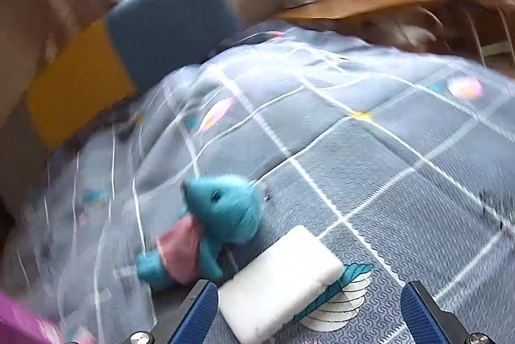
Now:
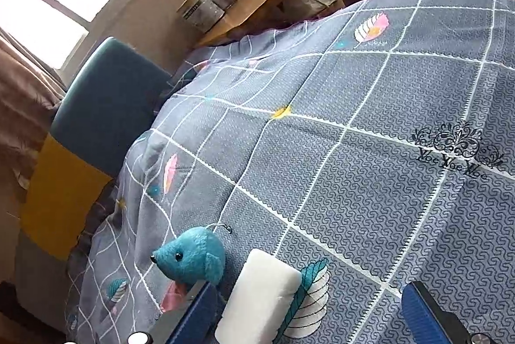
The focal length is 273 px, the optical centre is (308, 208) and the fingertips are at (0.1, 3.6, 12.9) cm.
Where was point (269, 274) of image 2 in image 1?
[310, 255]
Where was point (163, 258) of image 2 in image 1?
[197, 191]
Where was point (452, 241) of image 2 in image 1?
[490, 292]
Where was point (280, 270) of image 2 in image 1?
[324, 256]
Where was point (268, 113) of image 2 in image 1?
[346, 110]
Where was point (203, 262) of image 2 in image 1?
[241, 214]
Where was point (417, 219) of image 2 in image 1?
[467, 263]
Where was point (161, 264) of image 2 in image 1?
[191, 197]
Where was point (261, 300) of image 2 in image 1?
[292, 278]
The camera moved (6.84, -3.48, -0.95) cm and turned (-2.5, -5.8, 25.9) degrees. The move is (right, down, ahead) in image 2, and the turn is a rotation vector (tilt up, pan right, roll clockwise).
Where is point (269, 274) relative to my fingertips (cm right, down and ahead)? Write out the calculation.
Match in image 1: (310, 255)
Lens distortion: small
With the camera's turn undone = (310, 255) rotated by (2.5, 5.8, -25.9) degrees = (355, 232)
Shift in x = 355 - 269 = 86 px
Pixels from centre = 355 - 308 = 47 px
Depth = (focal length * move right - pixels from centre * move ahead) / shift = (273 * 6.84 - 47 * (-0.95)) / 86 = (1867.32 - (-44.65)) / 86 = 1911.97 / 86 = 22.2 cm
Right of the camera: about -3.3 cm
Down from the camera: about 5.5 cm
Offset = (right, down, depth) - fingertips = (-3.3, 5.5, 22.2) - (0.1, 3.6, 12.9) = (-3.4, 1.9, 9.3) cm
If I closed now, would that point be between the fingertips? no
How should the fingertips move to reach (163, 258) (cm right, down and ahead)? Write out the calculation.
Match in image 1: (197, 191)
Lens distortion: too large to triangulate
Estimated depth: about 23.5 cm
Right of the camera: about -14.1 cm
Down from the camera: about 4.8 cm
Offset = (right, down, depth) - fingertips = (-14.1, 4.8, 23.5) - (0.1, 3.6, 12.9) = (-14.2, 1.2, 10.6) cm
If I closed now, would that point be between the fingertips? no
